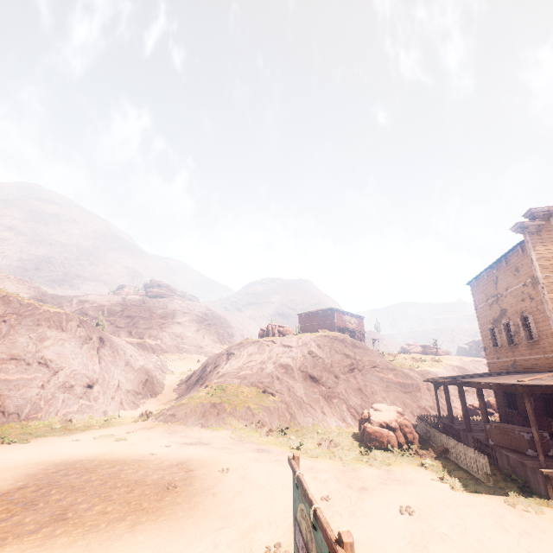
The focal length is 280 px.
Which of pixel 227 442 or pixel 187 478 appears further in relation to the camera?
pixel 227 442

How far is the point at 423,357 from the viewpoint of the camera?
4109 cm

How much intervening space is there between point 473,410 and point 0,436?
35.2 metres

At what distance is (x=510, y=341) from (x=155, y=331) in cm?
5549

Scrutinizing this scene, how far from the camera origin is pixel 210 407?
66.9 ft

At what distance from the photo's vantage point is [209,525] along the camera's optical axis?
7.44m

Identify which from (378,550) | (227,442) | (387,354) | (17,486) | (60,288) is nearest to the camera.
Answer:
(378,550)

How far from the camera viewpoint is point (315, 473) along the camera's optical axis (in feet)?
37.2

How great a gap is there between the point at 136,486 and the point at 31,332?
22.6 m

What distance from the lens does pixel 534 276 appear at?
14922 millimetres

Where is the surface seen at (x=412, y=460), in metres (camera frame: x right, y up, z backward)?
(6.29, -8.53, -12.79)

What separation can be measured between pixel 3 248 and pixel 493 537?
104760 millimetres

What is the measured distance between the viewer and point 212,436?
682 inches

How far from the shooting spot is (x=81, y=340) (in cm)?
2744

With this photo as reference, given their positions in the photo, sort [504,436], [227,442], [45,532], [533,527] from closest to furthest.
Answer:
[45,532] → [533,527] → [504,436] → [227,442]

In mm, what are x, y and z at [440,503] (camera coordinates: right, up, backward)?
(5316, -7364, -8977)

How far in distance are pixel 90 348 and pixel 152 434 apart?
14.8 m

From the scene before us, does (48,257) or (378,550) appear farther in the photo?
(48,257)

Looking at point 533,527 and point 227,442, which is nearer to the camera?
point 533,527

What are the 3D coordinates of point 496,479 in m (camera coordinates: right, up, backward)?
(8.80, -8.11, -11.06)

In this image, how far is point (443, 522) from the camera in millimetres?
7828

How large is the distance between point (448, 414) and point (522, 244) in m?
11.5

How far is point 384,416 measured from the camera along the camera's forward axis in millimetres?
16234
